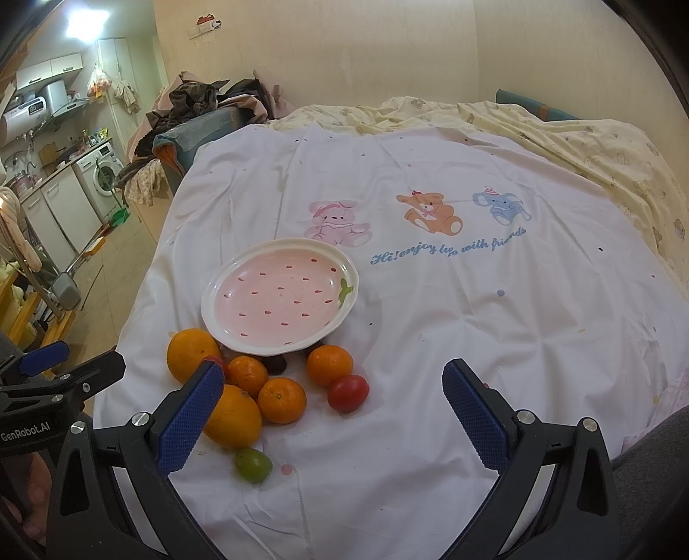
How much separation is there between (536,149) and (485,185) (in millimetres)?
430

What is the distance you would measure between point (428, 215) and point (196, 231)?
0.41 m

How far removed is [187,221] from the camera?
432 mm

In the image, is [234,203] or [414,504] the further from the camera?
[234,203]

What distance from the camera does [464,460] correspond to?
16.7cm

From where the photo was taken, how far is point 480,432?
71mm

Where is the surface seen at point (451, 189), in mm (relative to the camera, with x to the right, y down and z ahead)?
(238, -197, 476)

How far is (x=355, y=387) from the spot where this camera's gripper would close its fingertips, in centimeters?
10.6

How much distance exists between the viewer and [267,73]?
44.23 inches

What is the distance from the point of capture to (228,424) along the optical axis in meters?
0.18

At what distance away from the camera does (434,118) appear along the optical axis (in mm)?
919

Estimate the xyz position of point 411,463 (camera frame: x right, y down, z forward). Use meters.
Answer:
(0.060, 0.138, 0.168)

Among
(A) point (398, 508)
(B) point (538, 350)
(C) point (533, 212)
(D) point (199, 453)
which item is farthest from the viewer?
(C) point (533, 212)

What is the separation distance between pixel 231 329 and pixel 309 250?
159mm

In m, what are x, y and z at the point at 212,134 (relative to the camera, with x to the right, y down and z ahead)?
(-0.363, -0.452, 0.634)

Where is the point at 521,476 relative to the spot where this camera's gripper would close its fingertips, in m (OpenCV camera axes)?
(0.044, 0.009, -0.090)

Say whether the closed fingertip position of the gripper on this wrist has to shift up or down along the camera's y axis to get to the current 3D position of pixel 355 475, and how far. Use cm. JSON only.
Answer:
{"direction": "down", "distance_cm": 11.0}

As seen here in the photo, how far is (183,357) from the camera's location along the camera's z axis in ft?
0.75

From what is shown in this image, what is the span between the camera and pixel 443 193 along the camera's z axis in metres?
0.47

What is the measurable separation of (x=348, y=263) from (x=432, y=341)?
14.5 centimetres

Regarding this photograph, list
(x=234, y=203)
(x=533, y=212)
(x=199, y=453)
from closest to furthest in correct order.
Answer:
(x=199, y=453) < (x=533, y=212) < (x=234, y=203)

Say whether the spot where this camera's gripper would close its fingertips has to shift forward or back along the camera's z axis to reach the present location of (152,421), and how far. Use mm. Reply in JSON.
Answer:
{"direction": "back", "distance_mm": 67}

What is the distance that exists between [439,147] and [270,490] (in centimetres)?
84.2

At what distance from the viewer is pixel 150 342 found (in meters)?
0.27

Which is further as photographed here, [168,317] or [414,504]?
[168,317]

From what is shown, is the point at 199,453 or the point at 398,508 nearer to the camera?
the point at 398,508

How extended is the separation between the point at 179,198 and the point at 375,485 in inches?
23.83
